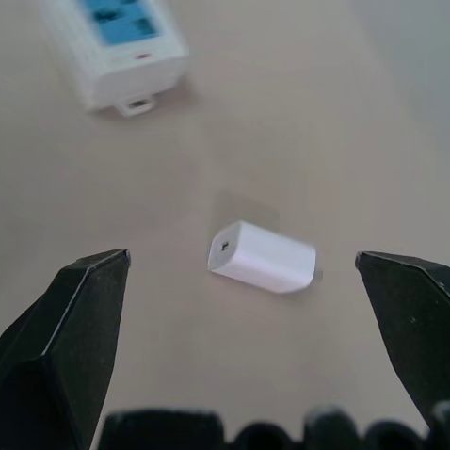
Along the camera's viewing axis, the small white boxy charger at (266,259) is 19 cm out.
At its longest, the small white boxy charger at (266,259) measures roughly 6 cm.
